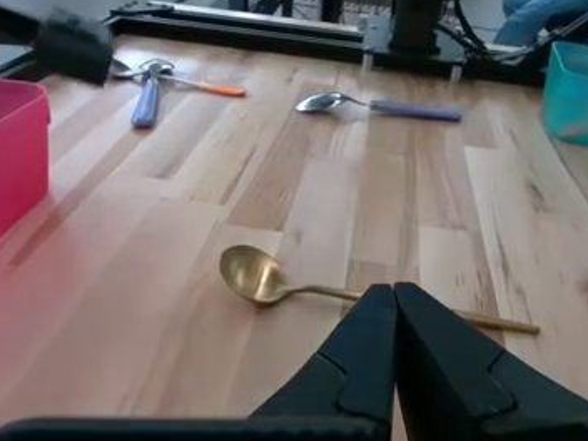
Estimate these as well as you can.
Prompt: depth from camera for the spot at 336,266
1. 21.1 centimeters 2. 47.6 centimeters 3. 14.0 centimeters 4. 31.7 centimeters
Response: 4.

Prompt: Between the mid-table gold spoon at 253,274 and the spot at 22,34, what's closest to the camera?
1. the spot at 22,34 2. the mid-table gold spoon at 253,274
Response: 1.

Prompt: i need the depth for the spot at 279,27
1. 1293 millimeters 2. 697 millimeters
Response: 2.

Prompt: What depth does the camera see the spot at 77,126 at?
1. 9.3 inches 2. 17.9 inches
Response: 2.

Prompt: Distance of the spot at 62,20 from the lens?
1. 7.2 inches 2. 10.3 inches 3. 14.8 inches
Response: 2.

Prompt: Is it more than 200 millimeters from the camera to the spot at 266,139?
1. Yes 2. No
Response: 1.

